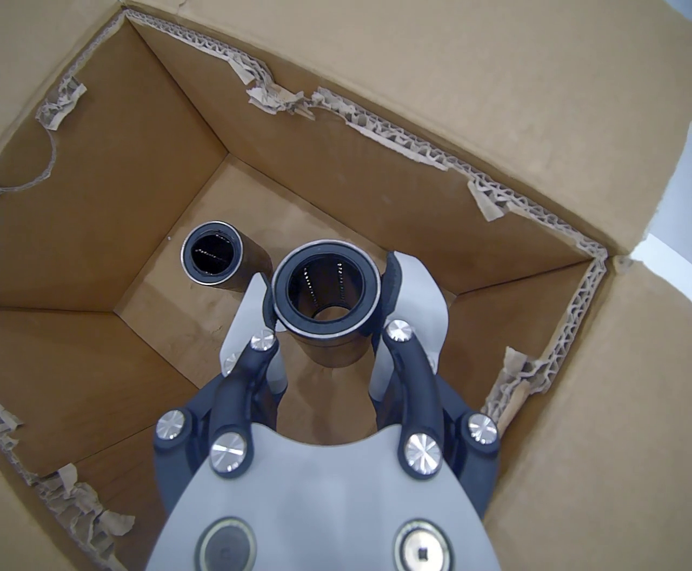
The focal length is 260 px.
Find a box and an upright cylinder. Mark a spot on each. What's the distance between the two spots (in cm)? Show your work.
Box: pixel (379, 163), depth ≈ 13.0 cm
Upright cylinder: pixel (328, 335), depth ≈ 10.2 cm
Difference in the image plane ≈ 8.4 cm
Depth difference = 13.0 − 10.2 = 2.8 cm
Total distance = √(difference in the image plane² + depth difference²) = √(8.4² + 2.8²) = 8.9 cm
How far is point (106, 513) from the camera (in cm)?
10.6
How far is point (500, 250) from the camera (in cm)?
13.1
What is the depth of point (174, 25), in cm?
13.4
